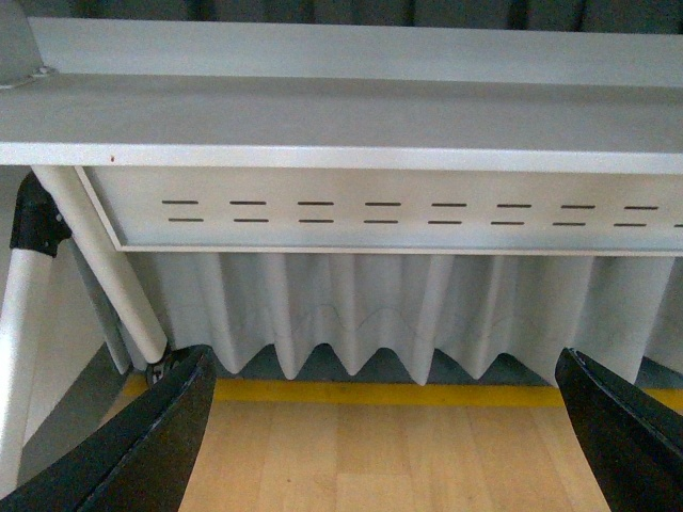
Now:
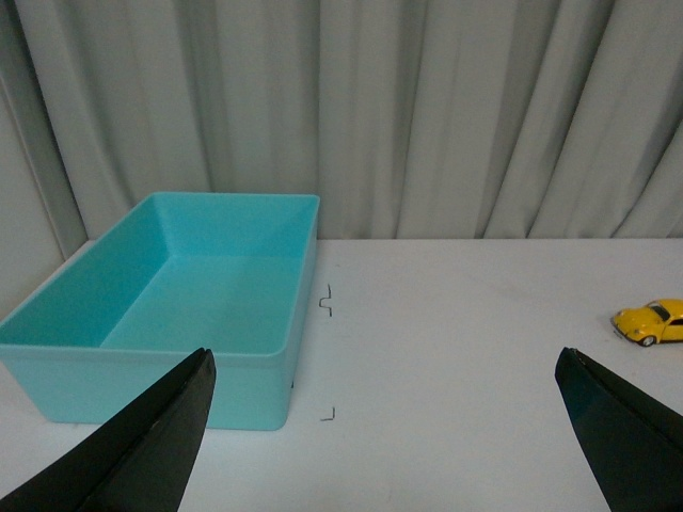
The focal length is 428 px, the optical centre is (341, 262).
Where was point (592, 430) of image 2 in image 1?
on the gripper
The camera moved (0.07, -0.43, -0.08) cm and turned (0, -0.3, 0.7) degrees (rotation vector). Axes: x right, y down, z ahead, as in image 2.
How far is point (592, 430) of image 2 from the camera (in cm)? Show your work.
Same point in image 1: it moves with the camera, so can't triangulate
Depth by eye ≈ 8.8 cm
